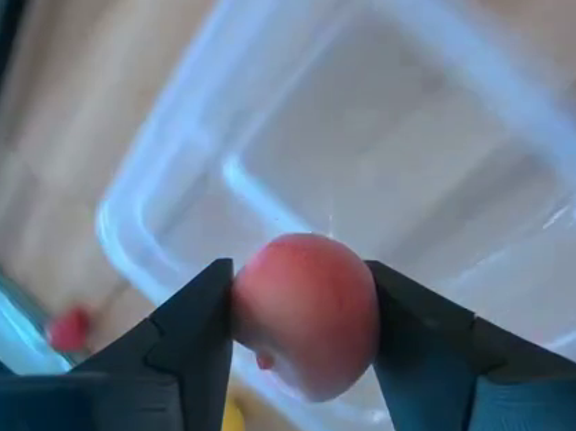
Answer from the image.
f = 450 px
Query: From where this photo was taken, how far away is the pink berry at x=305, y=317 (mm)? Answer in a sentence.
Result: From the lens, the pink berry at x=305, y=317 is about 84 millimetres away.
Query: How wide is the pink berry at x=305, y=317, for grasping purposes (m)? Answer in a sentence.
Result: The width across the pink berry at x=305, y=317 works out to 0.032 metres.
